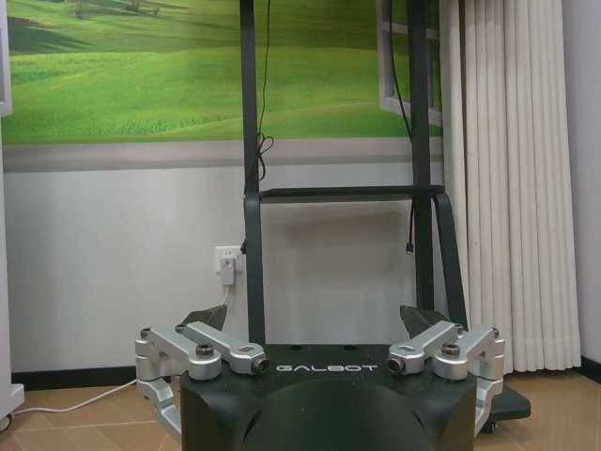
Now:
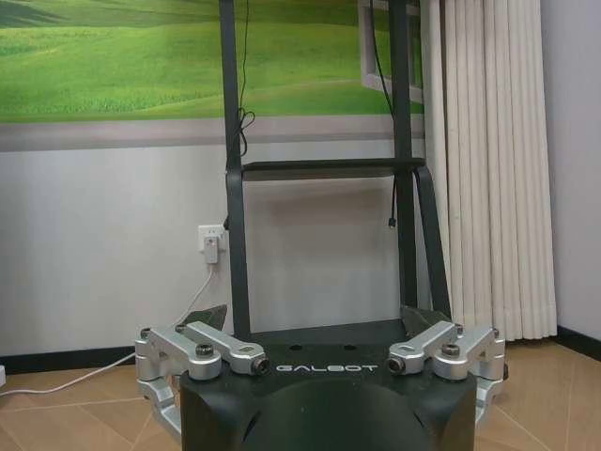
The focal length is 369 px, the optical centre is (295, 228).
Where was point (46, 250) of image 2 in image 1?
[66, 268]
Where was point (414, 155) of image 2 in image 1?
[433, 180]
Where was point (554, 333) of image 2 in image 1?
[578, 364]
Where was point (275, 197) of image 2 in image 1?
[292, 219]
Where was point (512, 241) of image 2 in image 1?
[533, 267]
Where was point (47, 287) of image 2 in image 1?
[66, 304]
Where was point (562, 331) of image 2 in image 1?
[586, 362]
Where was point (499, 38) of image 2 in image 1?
[520, 62]
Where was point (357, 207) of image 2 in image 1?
[374, 229]
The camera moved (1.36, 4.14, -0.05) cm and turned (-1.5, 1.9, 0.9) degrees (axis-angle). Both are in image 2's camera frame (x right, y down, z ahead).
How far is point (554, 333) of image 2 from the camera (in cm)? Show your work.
Same point in image 1: (578, 364)
Lens distortion: small
Corrected for the turn = (578, 364) rotated by (1.5, -1.9, -0.9) degrees = (559, 346)
Disparity in y = 346 − 333 = 13 px
Pixels from centre = 346 − 228 = 118 px
Depth = (focal length × move down − pixels from centre × move ahead) / disparity = (369 × 4.14 − 118 × (-0.05)) / 13 = (1527.66 − (-5.9)) / 13 = 1533.56 / 13 = 118.0 cm
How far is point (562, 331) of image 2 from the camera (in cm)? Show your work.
Same point in image 1: (586, 362)
Lens distortion: small
Corrected for the turn = (586, 362) rotated by (1.5, -1.9, -0.9) degrees = (566, 344)
Disparity in y = 344 − 331 = 13 px
Pixels from centre = 344 − 228 = 116 px
Depth = (focal length × move down − pixels from centre × move ahead) / disparity = (369 × 4.14 − 116 × (-0.05)) / 13 = (1527.66 − (-5.8)) / 13 = 1533.46 / 13 = 118.0 cm
